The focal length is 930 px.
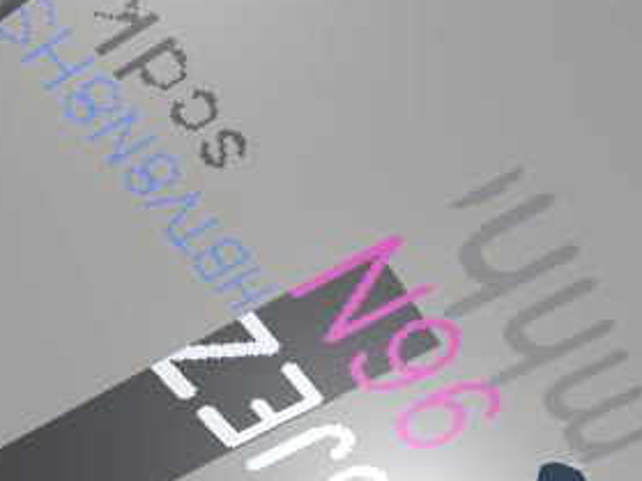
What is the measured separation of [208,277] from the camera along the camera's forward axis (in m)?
0.132

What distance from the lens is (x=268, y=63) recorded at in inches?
4.53

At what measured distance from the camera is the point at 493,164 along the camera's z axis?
5.11 inches

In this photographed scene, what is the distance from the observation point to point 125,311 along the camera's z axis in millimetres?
133

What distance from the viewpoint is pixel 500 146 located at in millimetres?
128

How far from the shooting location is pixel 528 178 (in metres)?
0.132

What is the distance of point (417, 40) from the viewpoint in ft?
0.384

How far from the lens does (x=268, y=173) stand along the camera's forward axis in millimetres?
124
